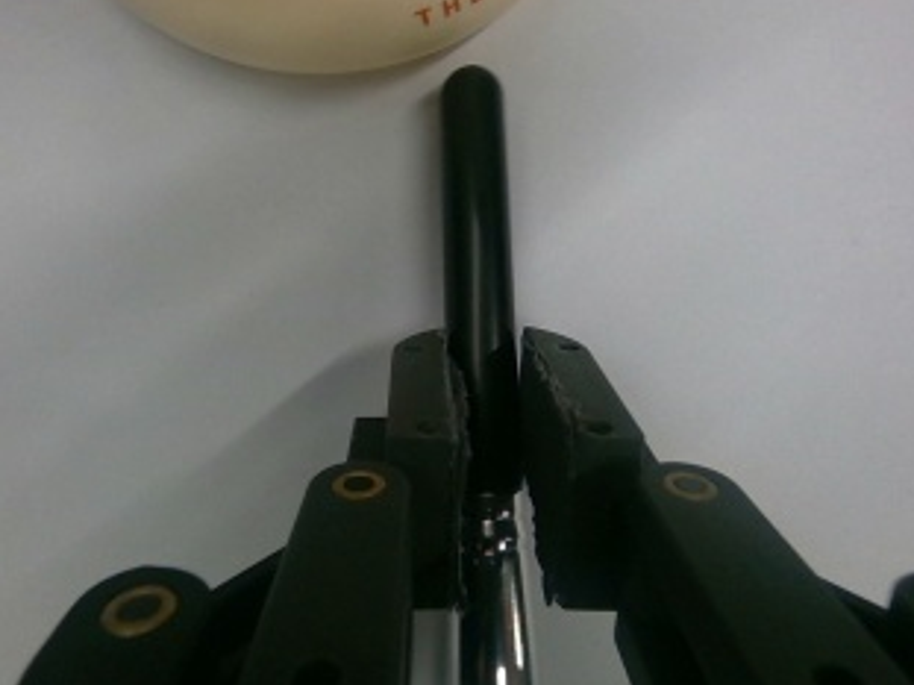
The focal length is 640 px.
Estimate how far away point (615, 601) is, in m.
0.074
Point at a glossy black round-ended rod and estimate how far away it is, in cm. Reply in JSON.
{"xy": [474, 151], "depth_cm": 9.3}
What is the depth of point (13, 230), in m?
0.117
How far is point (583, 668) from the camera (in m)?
0.105
